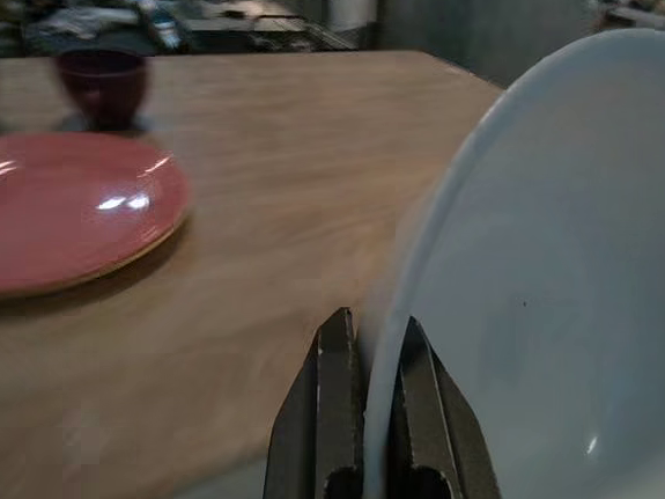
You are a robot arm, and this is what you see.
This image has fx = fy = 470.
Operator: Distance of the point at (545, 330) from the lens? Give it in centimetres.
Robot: 13.3 cm
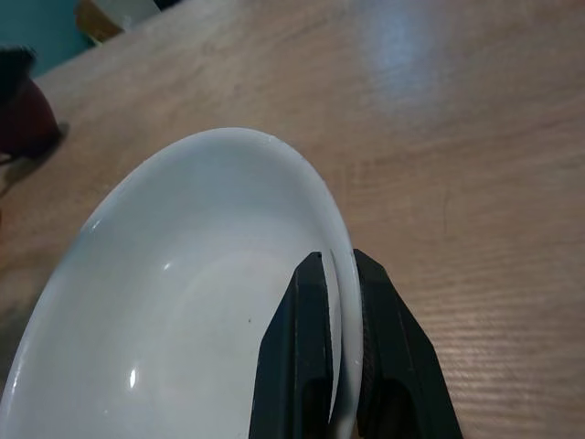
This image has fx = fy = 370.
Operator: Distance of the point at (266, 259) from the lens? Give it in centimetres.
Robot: 13.9 cm
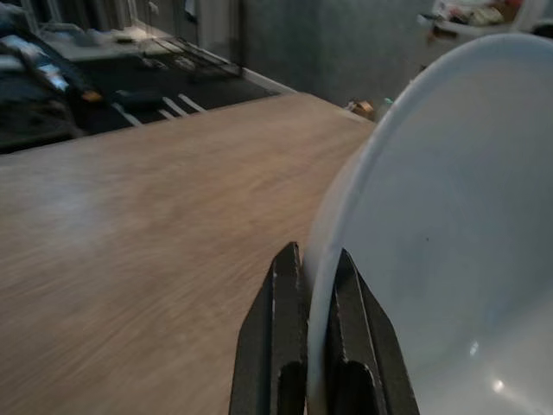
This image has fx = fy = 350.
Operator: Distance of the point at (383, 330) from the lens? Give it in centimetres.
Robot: 7.0 cm
